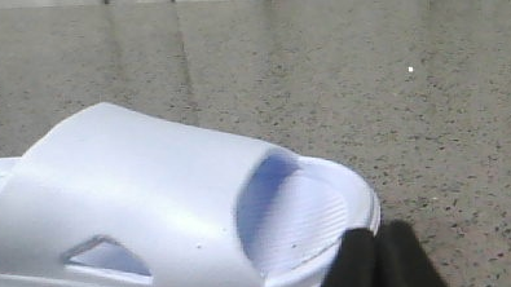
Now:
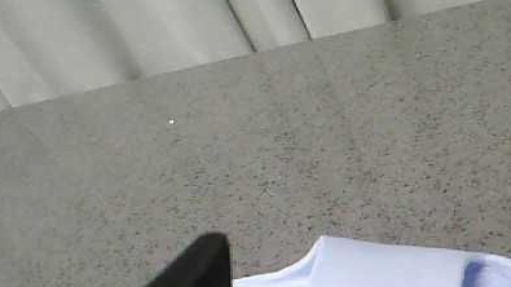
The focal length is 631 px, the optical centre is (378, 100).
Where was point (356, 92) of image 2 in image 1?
[207, 43]
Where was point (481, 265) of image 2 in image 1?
[293, 168]
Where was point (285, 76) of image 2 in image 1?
[132, 24]
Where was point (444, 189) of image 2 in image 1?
[276, 122]
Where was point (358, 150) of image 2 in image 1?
[191, 85]
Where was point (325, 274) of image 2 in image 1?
[90, 122]
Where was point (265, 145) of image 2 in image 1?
[84, 72]
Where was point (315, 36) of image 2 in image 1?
[178, 0]
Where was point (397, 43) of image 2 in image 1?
[266, 14]
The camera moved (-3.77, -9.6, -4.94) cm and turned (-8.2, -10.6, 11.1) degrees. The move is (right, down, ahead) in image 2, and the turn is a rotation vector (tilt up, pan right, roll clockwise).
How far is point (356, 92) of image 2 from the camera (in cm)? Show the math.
In image 1: (207, 43)
Lens distortion: small
Without the rotation = (207, 43) rotated by (8.2, 10.6, -11.1) degrees = (309, -23)
Parallax in y = -23 - 92 = -115 px
Pixels from centre = -23 - 100 = -123 px
Depth = (focal length × move down - pixels from centre × move ahead) / parallax = (631 × (-9.6) - (-123) × (-4.94)) / (-115) = (-6057.6 - 607.62) / (-115) = -6665.22 / (-115) = 58.0 cm
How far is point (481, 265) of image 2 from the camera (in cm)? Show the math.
In image 1: (293, 168)
Lens distortion: small
Without the rotation = (293, 168) rotated by (8.2, 10.6, -11.1) degrees = (416, 81)
Parallax in y = 81 - 265 = -184 px
Pixels from centre = 81 - 100 = -19 px
Depth = (focal length × move down - pixels from centre × move ahead) / parallax = (631 × (-9.6) - (-19) × (-4.94)) / (-184) = (-6057.6 - 93.86) / (-184) = -6151.46 / (-184) = 33.4 cm
